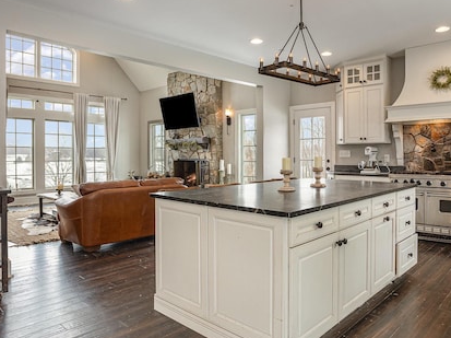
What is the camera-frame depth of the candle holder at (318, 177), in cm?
318.0
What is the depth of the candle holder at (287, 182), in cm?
284.0
